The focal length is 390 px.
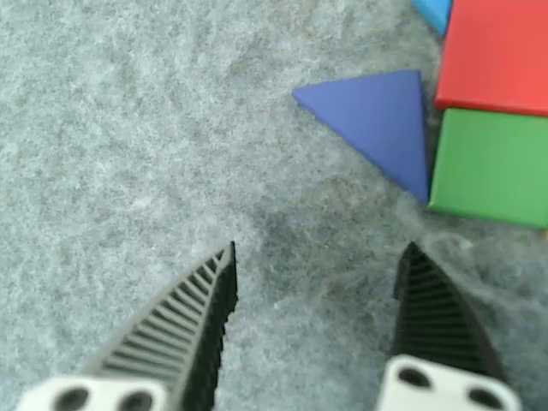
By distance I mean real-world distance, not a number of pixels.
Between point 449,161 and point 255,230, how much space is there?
0.233 ft

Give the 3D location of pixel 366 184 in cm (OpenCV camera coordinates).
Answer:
(3.3, -0.8, 13.7)

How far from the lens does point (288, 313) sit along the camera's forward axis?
0.139 metres

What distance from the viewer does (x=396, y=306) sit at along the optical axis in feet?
0.424

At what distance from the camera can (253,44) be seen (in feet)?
0.515

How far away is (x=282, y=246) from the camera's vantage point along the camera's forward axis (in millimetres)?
143

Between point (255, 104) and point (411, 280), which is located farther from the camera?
point (255, 104)

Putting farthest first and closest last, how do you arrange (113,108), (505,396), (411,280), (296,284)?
(113,108), (296,284), (411,280), (505,396)

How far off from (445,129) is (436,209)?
0.083 feet

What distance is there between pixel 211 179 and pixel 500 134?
0.333 ft

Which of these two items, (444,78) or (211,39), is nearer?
(444,78)

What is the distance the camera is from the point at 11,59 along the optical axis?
0.648ft

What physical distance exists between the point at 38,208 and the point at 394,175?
0.518ft

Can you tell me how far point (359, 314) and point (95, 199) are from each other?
0.122 m

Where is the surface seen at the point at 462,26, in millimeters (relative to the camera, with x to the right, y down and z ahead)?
(61, -58, 124)

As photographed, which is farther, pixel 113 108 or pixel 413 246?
pixel 113 108

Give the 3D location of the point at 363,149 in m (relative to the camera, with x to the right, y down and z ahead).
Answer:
(0.032, -0.020, 0.135)

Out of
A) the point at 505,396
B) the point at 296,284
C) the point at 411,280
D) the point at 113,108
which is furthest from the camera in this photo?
the point at 113,108

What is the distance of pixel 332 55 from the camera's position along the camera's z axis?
14.6cm

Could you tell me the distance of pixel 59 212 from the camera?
0.580 feet

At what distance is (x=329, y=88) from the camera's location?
0.140 metres

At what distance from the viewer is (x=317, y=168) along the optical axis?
0.468 feet

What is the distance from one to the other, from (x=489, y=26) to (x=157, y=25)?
13.2 cm
